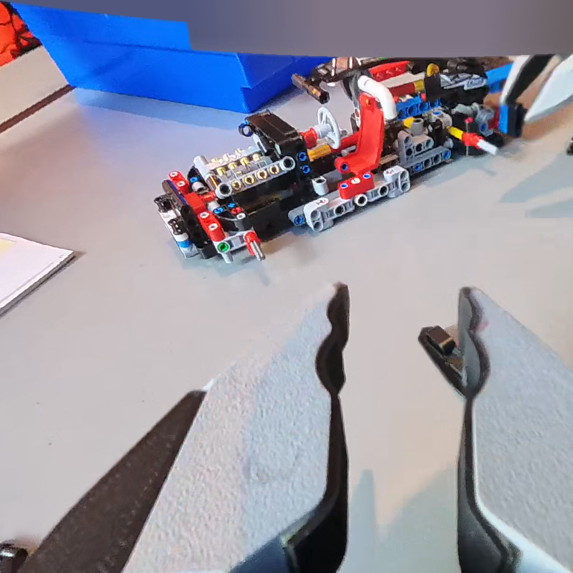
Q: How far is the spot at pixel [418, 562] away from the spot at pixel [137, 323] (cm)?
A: 19.8
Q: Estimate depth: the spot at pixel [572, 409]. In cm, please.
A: 7.8
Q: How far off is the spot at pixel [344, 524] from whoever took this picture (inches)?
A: 3.1
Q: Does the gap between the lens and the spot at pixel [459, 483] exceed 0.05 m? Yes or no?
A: yes
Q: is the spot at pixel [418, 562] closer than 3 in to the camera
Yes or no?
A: no
